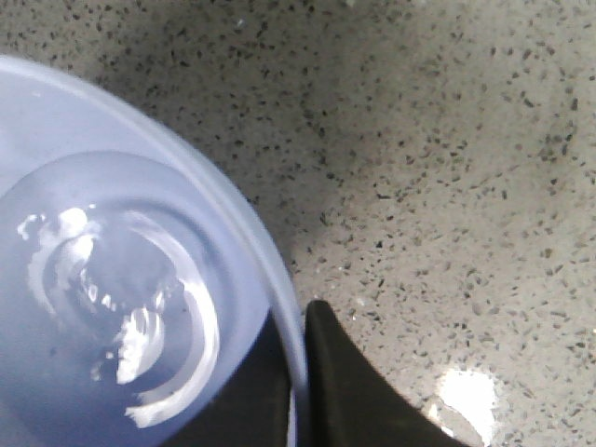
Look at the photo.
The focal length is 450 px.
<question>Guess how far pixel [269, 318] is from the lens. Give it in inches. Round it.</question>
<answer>approximately 4 inches</answer>
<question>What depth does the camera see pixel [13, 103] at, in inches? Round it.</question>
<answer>approximately 5 inches</answer>
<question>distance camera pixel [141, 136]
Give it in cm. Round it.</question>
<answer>approximately 13 centimetres</answer>
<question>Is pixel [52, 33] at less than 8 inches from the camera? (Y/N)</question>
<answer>Y</answer>
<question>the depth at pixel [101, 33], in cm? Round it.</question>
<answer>approximately 16 centimetres</answer>
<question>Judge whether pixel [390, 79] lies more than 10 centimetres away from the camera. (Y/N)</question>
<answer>Y</answer>
